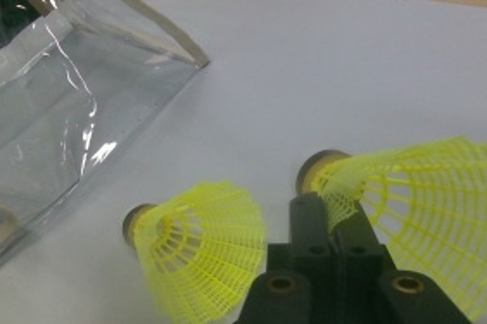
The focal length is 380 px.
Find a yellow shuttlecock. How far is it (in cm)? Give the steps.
Position in the image: (196, 235)
Edge pixels: (181, 194), (225, 312)
Size in the image = sqrt((225 - 181)^2 + (312 - 194)^2) = 126 px
Physical size ≈ 6.1 cm
Distance from the camera = focal length * physical size / size in the image = 380 * 6.1 / 126 = 18.4 cm
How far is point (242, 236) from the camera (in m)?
0.19
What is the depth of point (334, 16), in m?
0.29
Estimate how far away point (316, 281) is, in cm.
8.2
